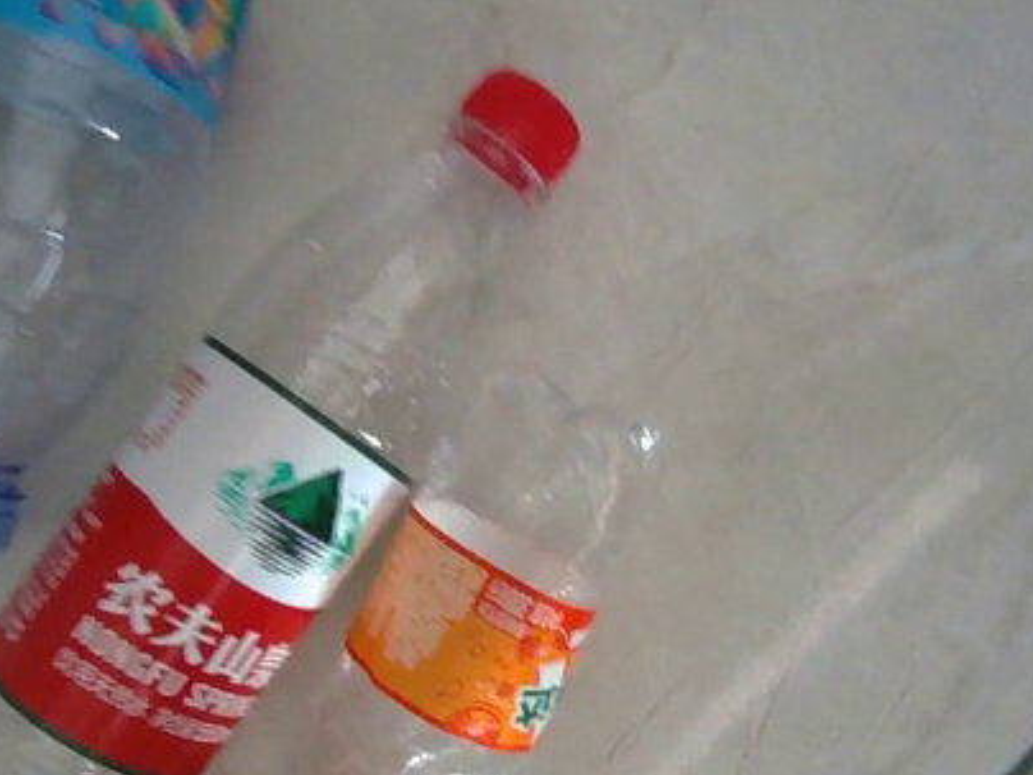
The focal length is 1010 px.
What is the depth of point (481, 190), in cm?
27.5
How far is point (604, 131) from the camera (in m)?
0.298
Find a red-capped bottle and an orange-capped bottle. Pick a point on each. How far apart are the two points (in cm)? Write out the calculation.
Red-capped bottle: pixel (251, 574), depth: about 22.3 cm
Orange-capped bottle: pixel (466, 650), depth: about 23.5 cm
Difference across the image: about 5.1 cm
Depth difference = 23.5 - 22.3 = 1.2 cm
Straight-line distance = sqrt(difference across the image^2 + depth difference^2) = sqrt(5.1^2 + 1.2^2) = 5.2 cm
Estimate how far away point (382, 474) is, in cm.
23.5
